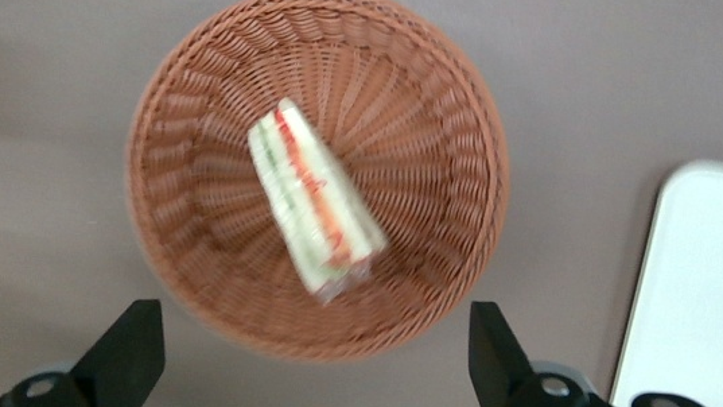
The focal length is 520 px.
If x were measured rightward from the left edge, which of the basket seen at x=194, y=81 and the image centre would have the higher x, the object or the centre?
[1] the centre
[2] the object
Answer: [1] the centre
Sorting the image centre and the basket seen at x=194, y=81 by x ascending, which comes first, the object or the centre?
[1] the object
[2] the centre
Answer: [1] the object
